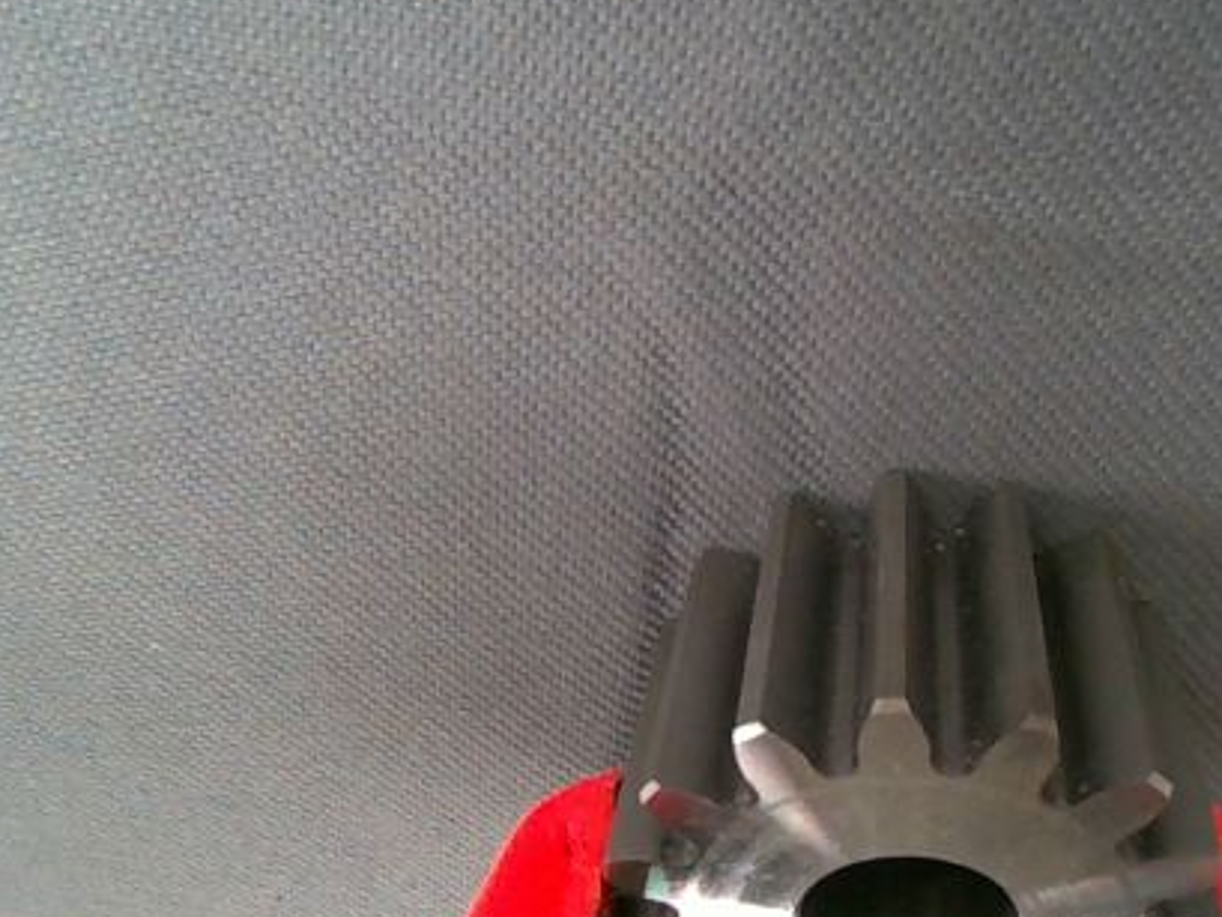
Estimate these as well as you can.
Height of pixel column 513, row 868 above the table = 2.6 cm
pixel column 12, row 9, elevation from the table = 0.0 cm
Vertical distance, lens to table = 7.6 cm
